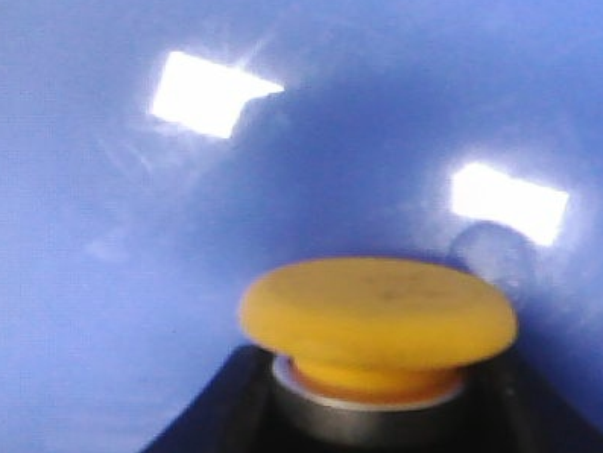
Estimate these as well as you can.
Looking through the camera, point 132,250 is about 0.122 m away.
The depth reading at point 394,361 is 0.099 m.
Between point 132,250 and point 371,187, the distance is 0.039 m.
